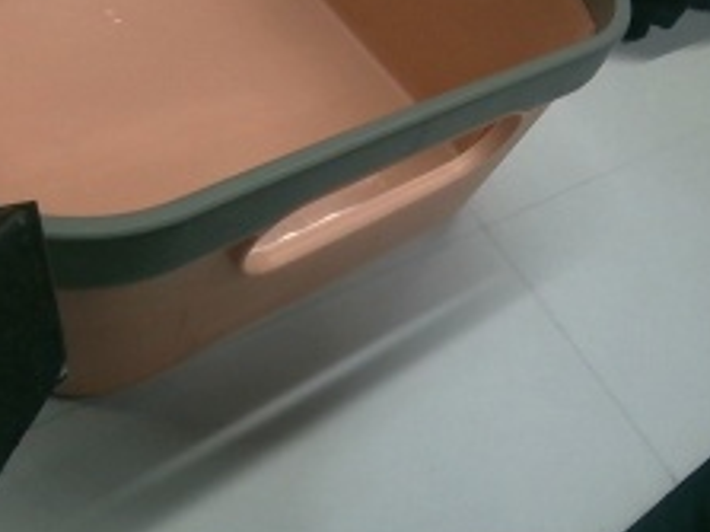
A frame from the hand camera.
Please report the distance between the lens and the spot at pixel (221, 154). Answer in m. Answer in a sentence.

The distance from the camera to the spot at pixel (221, 154) is 0.232 m.

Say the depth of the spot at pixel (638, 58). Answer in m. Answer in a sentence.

The spot at pixel (638, 58) is at a depth of 0.344 m.

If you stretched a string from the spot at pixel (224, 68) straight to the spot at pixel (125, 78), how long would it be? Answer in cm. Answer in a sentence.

The vector from the spot at pixel (224, 68) to the spot at pixel (125, 78) has a length of 3.6 cm.

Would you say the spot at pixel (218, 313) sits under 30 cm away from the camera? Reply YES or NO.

YES.

